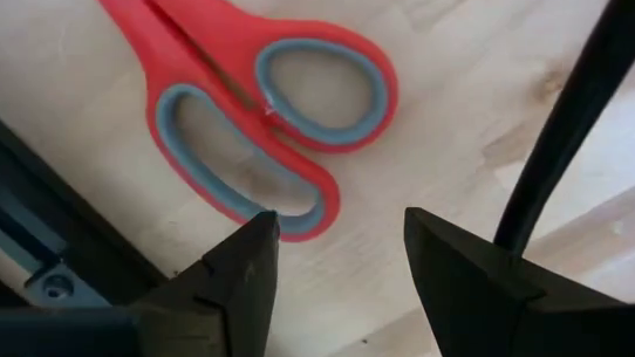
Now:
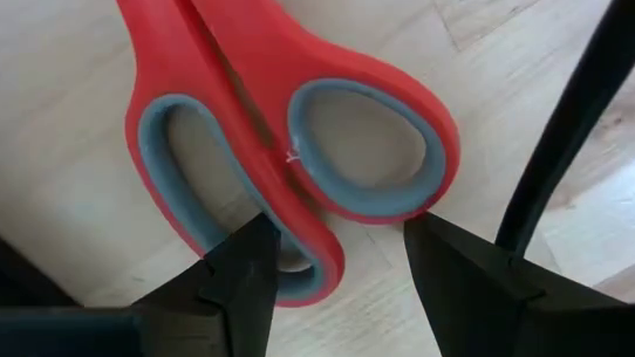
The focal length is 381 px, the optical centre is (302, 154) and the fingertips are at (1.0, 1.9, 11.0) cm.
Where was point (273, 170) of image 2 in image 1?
[262, 126]
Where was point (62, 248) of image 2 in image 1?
[117, 197]
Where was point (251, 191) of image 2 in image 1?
[252, 147]
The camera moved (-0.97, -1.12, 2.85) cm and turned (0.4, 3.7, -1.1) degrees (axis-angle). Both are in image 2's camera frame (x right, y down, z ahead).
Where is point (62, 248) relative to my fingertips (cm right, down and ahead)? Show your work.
Match in image 1: (117, 197)
Lens distortion: small
Without the rotation = (117, 197) rotated by (-0.4, -3.7, 1.1) degrees = (85, 197)
Shift in y = 197 - 248 = -51 px
Pixels from centre = 197 - 154 = 43 px
Depth = (focal length * move down - pixels from centre * move ahead) / shift = (381 * (-1.12) - 43 * 2.85) / (-51) = (-426.72 - 122.55) / (-51) = -549.27 / (-51) = 10.8 cm
Right of the camera = (x - centre x) * depth / focal length = (62 - 302) * 10.8 / 381 = -6.8 cm
Down from the camera = (y - centre y) * depth / focal length = (248 - 154) * 10.8 / 381 = 2.7 cm
Offset = (right, down, depth) - fingertips = (-6.8, 2.7, 10.8) - (1.0, 1.9, 11.0) = (-7.8, 0.8, -0.2) cm
Between the fingers? no
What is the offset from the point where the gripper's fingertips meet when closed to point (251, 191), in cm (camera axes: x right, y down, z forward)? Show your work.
Match in image 1: (252, 147)
Lens distortion: small
Without the rotation = (252, 147) rotated by (-0.4, -3.7, 1.1) degrees = (227, 148)
Shift in y = 148 - 191 = -43 px
Pixels from centre = 148 - 154 = -6 px
Depth = (focal length * move down - pixels from centre * move ahead) / shift = (381 * (-1.12) - (-6) * 2.85) / (-43) = (-426.72 - (-17.1)) / (-43) = -409.62 / (-43) = 9.5 cm
Right of the camera = (x - centre x) * depth / focal length = (251 - 302) * 9.5 / 381 = -1.3 cm
Down from the camera = (y - centre y) * depth / focal length = (191 - 154) * 9.5 / 381 = 0.9 cm
Offset = (right, down, depth) - fingertips = (-1.3, 0.9, 9.5) - (1.0, 1.9, 11.0) = (-2.3, -1.0, -1.5) cm
Between the fingers? maybe
